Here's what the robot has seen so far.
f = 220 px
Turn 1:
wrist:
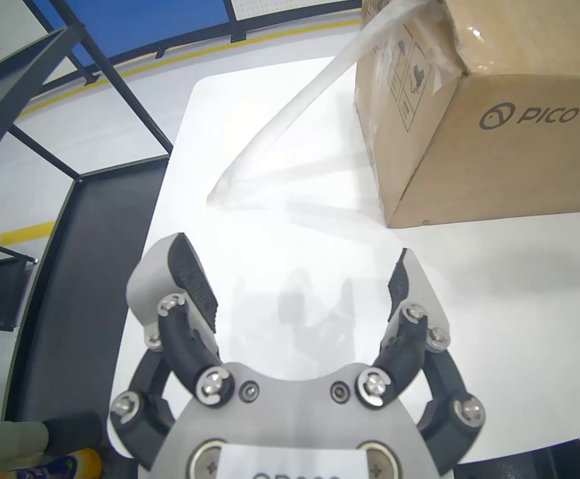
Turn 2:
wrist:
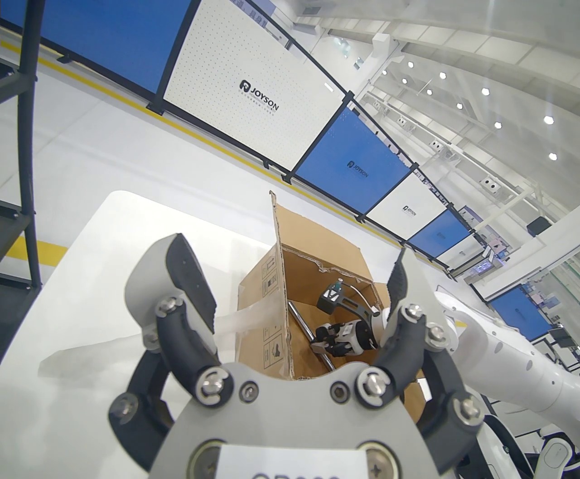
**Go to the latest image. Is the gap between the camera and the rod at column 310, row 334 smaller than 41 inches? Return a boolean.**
True

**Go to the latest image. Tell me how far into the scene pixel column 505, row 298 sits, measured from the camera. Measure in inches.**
176.8 inches

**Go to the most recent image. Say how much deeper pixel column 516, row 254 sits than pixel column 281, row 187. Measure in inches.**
81.4 inches

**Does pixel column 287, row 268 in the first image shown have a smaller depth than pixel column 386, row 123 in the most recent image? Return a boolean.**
True

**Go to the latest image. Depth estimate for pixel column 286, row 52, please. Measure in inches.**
67.8 inches

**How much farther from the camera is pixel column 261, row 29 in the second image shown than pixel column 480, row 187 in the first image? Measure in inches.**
55.9 inches

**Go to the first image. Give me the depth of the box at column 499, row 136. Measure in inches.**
5.1 inches

